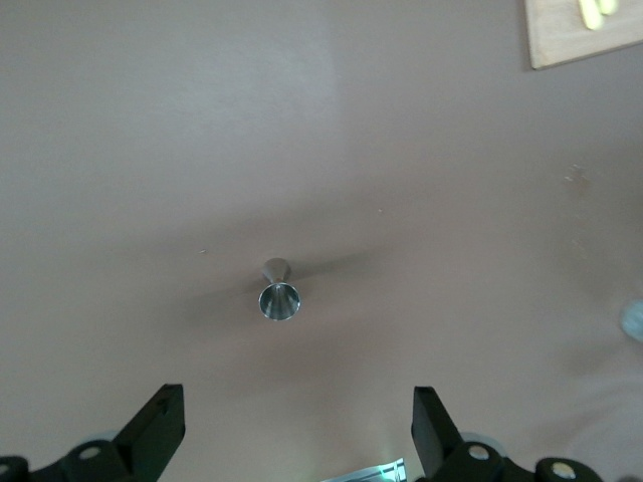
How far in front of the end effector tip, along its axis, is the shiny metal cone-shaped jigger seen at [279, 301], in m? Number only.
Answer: 0.30
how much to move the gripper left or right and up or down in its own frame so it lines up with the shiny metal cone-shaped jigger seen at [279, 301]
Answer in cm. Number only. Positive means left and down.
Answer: (+4, +3)
